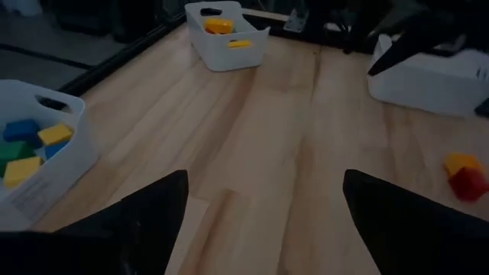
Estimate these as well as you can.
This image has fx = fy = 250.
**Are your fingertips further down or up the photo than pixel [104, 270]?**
In the photo, the fingertips appear further up.

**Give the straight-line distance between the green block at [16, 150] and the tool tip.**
12.9 inches from the fingertips.

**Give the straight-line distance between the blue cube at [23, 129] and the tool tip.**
13.9 inches from the fingertips.

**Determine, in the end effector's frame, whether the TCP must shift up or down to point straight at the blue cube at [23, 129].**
In the gripper frame, pointing straight at the blue cube at [23, 129] requires the gripper to move down.

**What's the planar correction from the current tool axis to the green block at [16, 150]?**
It's 10.9 inches left and 2.1 inches down in the gripper's frame.

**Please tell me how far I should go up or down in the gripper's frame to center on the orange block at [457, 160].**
Move 3.5 inches down.

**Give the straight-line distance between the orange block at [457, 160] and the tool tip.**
14.6 inches from the fingertips.

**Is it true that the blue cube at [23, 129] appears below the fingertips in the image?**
No.

